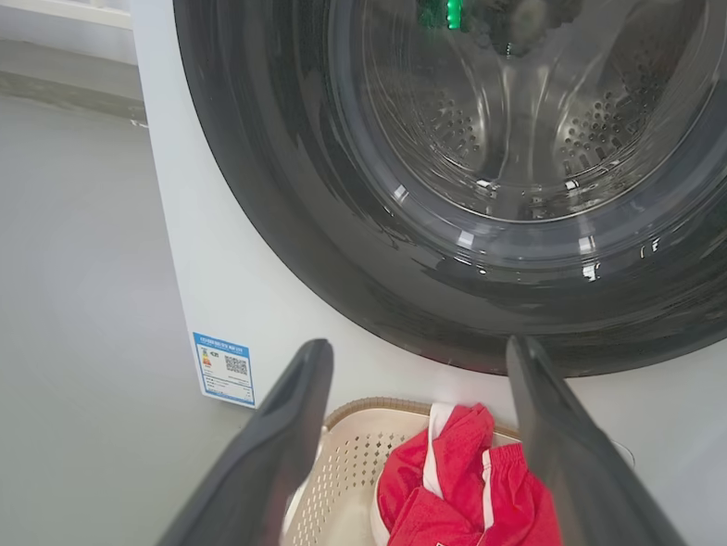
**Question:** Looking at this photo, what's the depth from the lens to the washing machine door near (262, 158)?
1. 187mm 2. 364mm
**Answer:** 2.

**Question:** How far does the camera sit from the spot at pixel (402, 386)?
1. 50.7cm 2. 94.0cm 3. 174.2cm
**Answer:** 1.

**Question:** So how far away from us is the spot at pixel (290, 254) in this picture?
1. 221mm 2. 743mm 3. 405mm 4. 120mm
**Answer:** 3.

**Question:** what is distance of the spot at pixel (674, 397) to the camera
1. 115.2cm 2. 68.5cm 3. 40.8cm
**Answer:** 3.

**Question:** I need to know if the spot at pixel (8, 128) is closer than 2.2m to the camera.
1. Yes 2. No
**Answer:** 1.

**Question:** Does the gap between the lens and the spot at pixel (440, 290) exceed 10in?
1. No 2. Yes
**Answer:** 2.

